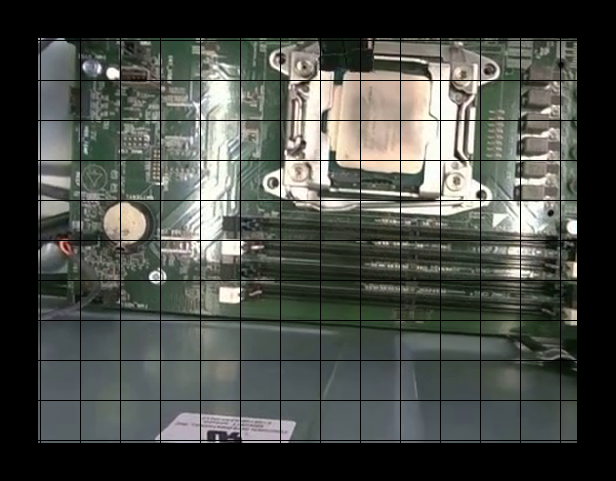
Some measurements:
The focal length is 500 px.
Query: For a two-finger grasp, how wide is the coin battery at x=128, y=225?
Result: 23 mm
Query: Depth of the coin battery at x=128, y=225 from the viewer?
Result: 222 mm
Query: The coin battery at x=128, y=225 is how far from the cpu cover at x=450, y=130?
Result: 150 mm
